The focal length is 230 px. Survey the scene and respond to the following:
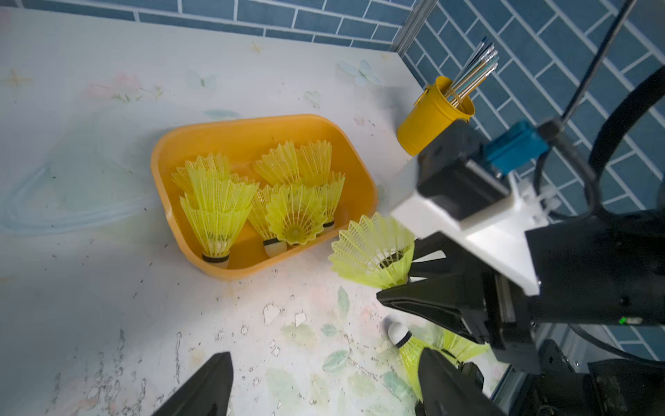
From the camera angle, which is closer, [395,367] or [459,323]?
[459,323]

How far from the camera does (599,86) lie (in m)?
0.440

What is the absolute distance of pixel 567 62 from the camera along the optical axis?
1.511 ft

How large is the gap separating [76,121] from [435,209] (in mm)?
384

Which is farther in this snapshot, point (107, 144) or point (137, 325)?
point (107, 144)

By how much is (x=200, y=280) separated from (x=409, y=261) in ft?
0.701

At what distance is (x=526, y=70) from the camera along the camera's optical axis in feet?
1.667

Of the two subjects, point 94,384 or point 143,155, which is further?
point 143,155

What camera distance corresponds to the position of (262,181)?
326mm

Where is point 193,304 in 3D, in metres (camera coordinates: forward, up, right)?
(0.240, -0.079, -0.136)

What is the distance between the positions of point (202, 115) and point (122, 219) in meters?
0.172

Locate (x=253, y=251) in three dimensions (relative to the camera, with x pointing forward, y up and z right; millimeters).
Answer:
(283, -33, -86)

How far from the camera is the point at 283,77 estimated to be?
1.441 feet

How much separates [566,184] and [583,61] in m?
0.223

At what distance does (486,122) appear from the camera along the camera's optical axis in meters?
0.591

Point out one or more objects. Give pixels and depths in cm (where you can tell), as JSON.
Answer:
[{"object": "orange box", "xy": [253, 124]}, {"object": "neon-yellow shuttlecock", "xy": [374, 248], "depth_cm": 19.4}]

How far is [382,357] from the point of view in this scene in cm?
29.7

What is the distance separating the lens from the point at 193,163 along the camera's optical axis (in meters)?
0.241
